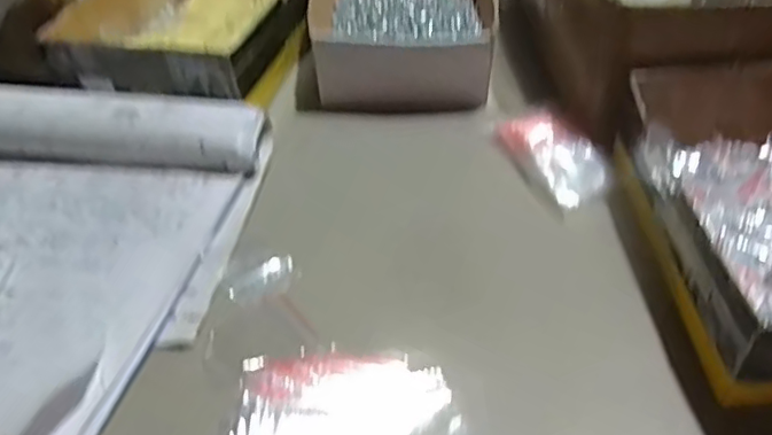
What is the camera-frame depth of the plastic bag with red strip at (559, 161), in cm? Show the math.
Edges: (513, 117), (596, 200)
Physical span across the line of sight ≈ 9.4 cm
Span in the image = sqrt((596 - 513)^2 + (200 - 117)^2) = 117 px
Focal length ≈ 650 px
Depth = focal length * physical span / span in the image = 650 * 9.4 / 117 = 52.2 cm
